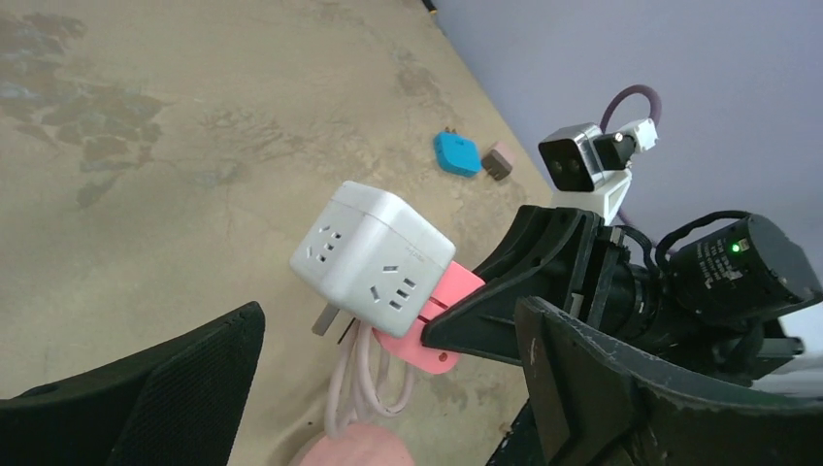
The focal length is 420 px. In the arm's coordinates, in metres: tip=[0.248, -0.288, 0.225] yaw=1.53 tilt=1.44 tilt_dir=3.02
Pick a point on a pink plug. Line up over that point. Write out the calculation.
Pink plug: pixel (433, 359)
Spot straight below the gripper: (244, 404)
Error right in the picture ≈ 0.076 m
Error up in the picture ≈ 0.013 m
Picture right, in the arm's axes = (cos(yaw), sin(yaw)) = (cos(1.53), sin(1.53)) = (0.041, 0.999)
Picture up, in the arm's axes = (-sin(yaw), cos(yaw)) = (-0.999, 0.041)
Move = error right * picture right + error up * picture up = 0.076 * (0.041, 0.999) + 0.013 * (-0.999, 0.041) = (-0.010, 0.076) m
Goal = tip + move = (0.248, -0.288) + (-0.010, 0.076) = (0.238, -0.212) m
Distance to move = sqrt((-0.010)^2 + 0.076^2) = 0.077 m
Lined up to begin with (within 0.02 m)? 0.077 >= 0.02, so no
